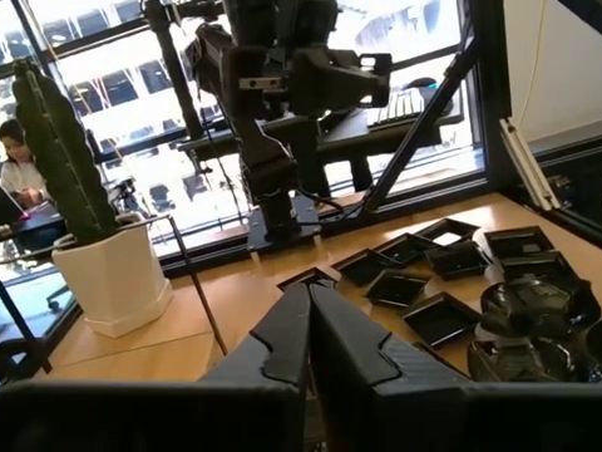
Query: Is the square plate near <442, 318> narrow enough relative to a 0.14 m gripper opening?
1. Yes 2. No
Result: 1.
Query: Right or left: which way would the square plate near <442, 318> need to move to be horizontally centred in the frame?
1. left 2. right
Result: 1.
